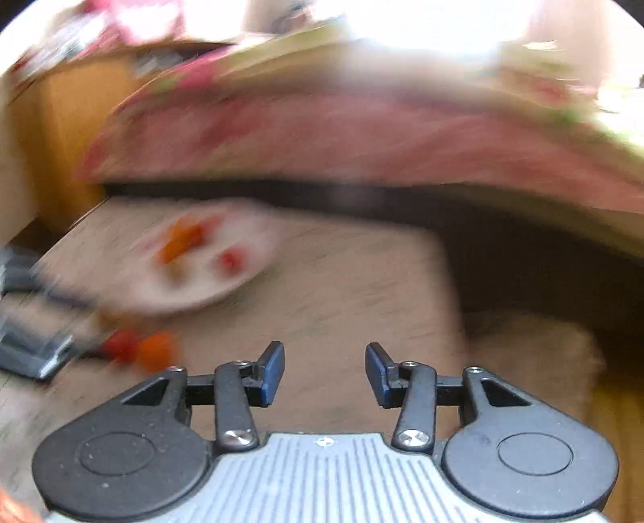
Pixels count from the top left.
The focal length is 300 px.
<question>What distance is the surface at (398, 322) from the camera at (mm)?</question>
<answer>257 mm from the camera.</answer>
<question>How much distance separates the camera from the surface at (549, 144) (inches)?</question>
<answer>Depth: 10.2 in.</answer>
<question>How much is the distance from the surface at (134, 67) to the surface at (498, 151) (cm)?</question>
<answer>Roughly 112.5 cm in a straight line.</answer>
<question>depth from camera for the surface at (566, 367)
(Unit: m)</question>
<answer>Roughly 0.450 m from the viewpoint.</answer>
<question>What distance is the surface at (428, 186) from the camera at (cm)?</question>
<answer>It's roughly 32.6 cm from the lens.</answer>
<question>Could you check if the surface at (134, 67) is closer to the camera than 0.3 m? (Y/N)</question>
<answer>N</answer>
